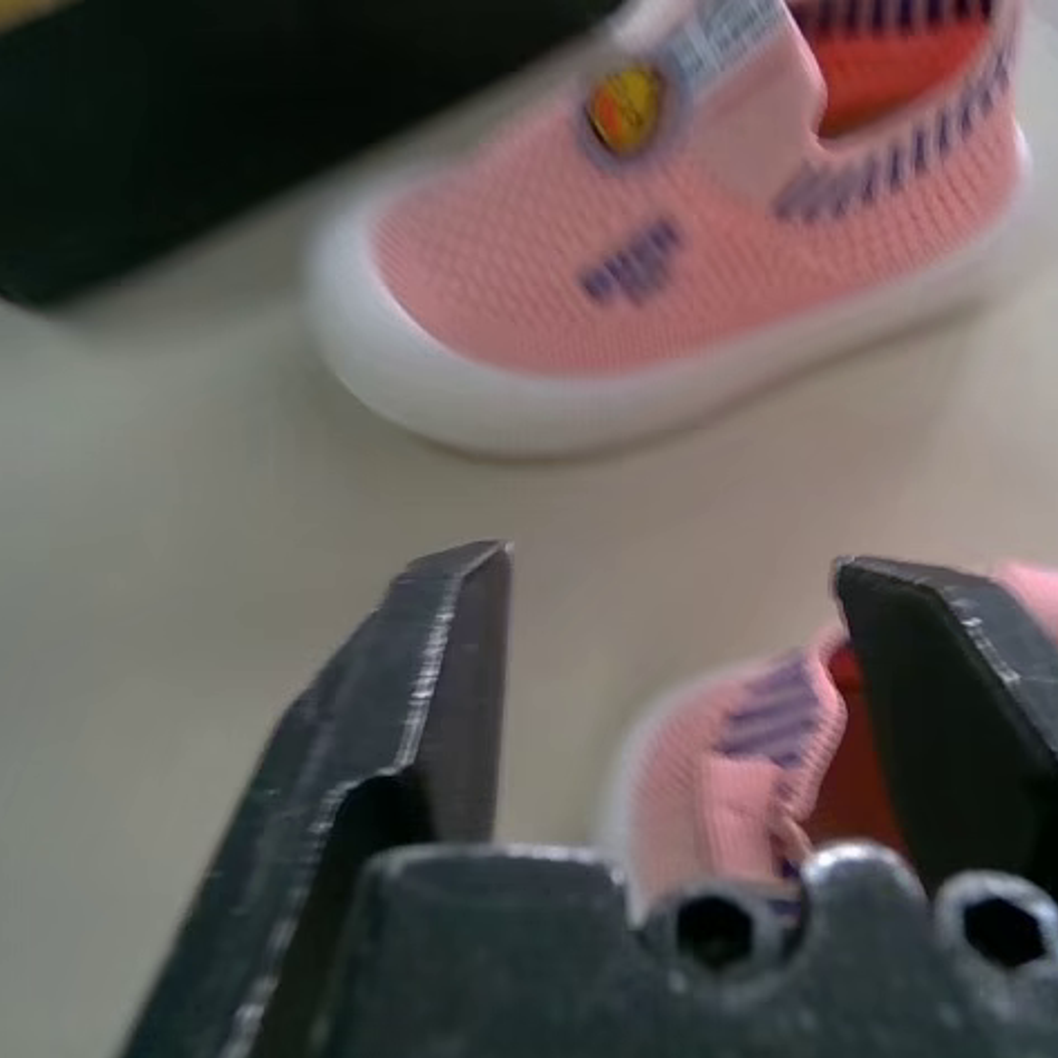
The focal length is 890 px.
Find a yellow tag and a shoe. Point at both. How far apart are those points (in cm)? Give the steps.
Yellow tag: pixel (625, 106), depth ≈ 17.6 cm
Shoe: pixel (772, 189), depth ≈ 18.6 cm
Offset across the image ≈ 3.4 cm
Depth offset = 18.6 - 17.6 = 1.0 cm
Straight-line distance = sqrt(offset across the image^2 + depth offset^2) = sqrt(3.4^2 + 1.0^2) = 3.5 cm
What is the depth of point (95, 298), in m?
0.236
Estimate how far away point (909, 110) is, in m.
0.183
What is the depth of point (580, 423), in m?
0.208
